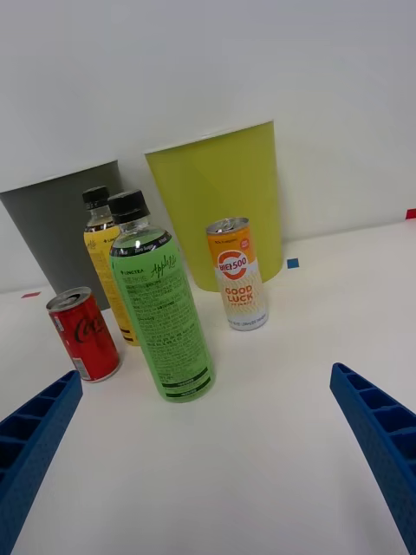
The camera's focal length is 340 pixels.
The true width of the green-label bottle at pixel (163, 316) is 5.9 cm.
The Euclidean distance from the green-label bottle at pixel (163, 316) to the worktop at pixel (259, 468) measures 14.3 cm.
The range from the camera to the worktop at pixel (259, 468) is 26.0 cm.
